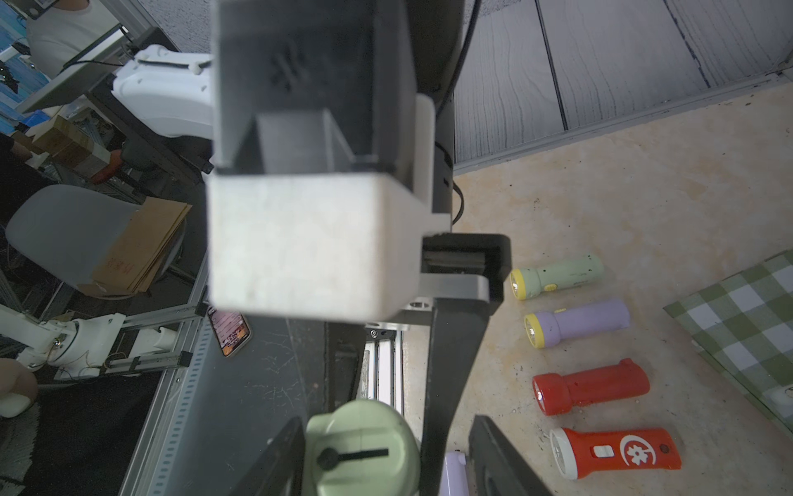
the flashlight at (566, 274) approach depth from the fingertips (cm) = 29.0
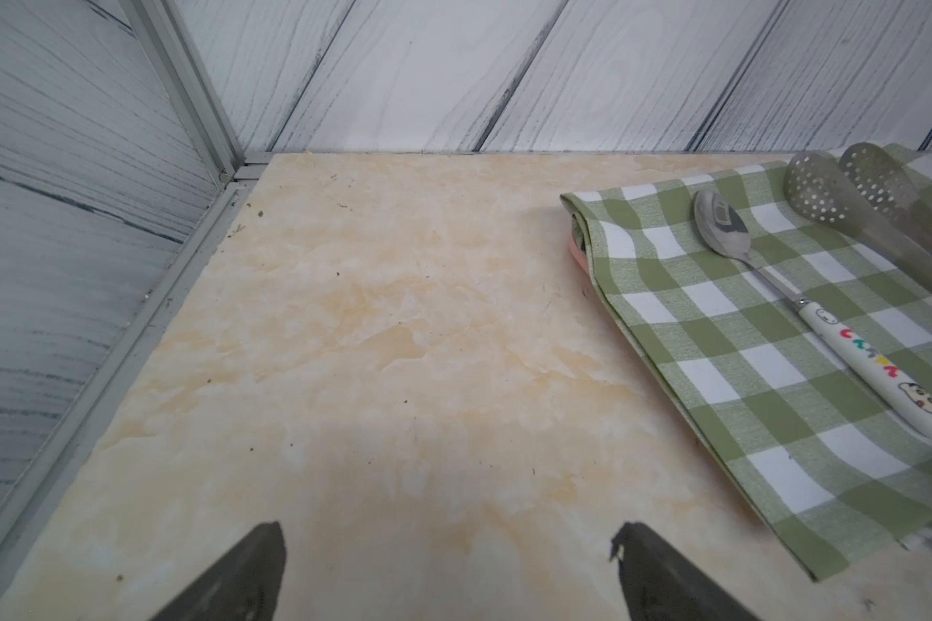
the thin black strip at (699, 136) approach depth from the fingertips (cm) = 31.9
